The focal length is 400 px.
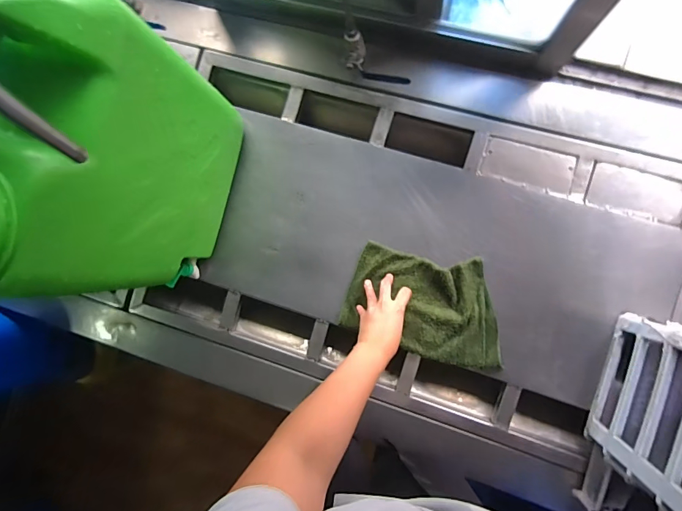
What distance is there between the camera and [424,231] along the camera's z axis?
713mm

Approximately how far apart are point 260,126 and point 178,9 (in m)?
0.320

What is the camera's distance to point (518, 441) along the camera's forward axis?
2.207ft

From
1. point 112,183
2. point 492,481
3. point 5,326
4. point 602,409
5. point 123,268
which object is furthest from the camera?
point 5,326

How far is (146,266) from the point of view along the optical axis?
1.832 ft

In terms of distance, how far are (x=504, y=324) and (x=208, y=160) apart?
561mm

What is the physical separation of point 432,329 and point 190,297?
0.470 meters

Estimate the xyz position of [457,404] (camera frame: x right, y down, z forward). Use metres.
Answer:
(0.210, 0.269, 0.728)

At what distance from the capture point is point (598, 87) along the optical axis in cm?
68.3

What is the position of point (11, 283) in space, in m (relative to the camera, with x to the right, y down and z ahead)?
(-0.320, 0.028, 0.393)

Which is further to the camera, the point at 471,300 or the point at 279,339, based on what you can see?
the point at 279,339

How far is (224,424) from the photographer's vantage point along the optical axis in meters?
1.471

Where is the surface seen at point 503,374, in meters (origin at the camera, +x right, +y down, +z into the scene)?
(0.274, 0.202, 0.684)

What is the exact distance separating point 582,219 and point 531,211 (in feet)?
0.267

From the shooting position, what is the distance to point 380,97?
72.3 cm

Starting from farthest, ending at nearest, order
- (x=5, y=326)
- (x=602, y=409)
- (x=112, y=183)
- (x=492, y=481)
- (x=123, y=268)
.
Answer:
1. (x=5, y=326)
2. (x=492, y=481)
3. (x=602, y=409)
4. (x=123, y=268)
5. (x=112, y=183)

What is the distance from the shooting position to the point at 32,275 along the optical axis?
1.335 feet

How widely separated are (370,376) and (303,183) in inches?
14.14

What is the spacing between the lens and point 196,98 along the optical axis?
554 millimetres

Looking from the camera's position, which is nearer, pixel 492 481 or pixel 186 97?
pixel 186 97

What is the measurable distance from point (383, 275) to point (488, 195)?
0.224m

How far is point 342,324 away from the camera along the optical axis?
714 millimetres

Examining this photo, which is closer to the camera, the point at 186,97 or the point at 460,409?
the point at 186,97
